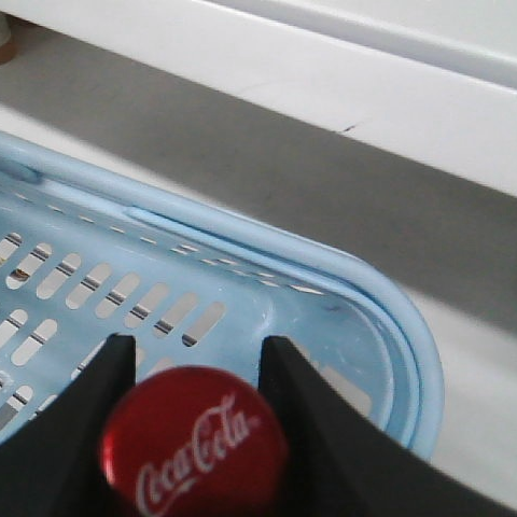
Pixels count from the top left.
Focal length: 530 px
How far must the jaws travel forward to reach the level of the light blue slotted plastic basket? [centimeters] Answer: 21.8
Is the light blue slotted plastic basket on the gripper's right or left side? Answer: left
